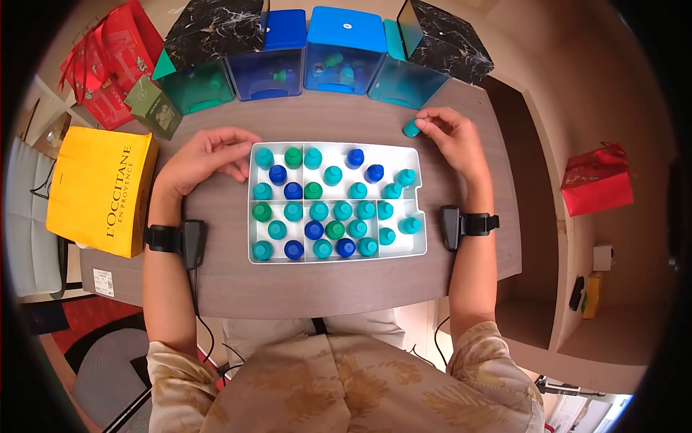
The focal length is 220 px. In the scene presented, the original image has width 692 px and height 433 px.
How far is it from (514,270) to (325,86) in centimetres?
56.6

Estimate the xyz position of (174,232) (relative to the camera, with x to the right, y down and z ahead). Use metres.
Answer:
(-0.230, 0.026, 0.232)

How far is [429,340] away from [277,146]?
1.243m

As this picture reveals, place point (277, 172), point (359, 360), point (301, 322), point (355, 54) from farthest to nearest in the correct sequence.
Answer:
1. point (301, 322)
2. point (355, 54)
3. point (359, 360)
4. point (277, 172)

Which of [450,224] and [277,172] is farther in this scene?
[450,224]

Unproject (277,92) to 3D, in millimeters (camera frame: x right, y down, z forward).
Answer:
(-118, -211, 332)

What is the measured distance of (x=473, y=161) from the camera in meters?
0.294

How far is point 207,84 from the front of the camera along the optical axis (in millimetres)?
300

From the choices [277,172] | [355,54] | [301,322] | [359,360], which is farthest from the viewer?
[301,322]

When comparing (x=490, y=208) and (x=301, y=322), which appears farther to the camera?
(x=301, y=322)

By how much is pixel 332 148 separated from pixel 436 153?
19.9 cm

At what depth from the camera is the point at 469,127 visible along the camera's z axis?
11.21 inches

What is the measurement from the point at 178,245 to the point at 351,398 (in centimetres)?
32.9

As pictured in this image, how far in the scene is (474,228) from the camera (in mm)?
310

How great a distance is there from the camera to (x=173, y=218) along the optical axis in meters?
0.241

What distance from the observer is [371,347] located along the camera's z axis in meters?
0.345

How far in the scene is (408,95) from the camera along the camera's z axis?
384mm

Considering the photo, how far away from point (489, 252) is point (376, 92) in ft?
1.142

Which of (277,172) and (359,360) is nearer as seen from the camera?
(277,172)

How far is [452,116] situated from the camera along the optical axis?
29.9 cm

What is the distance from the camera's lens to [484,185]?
0.294m

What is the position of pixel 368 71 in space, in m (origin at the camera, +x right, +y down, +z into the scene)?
(0.042, -0.261, 0.346)

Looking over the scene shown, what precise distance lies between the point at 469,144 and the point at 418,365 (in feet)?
1.122
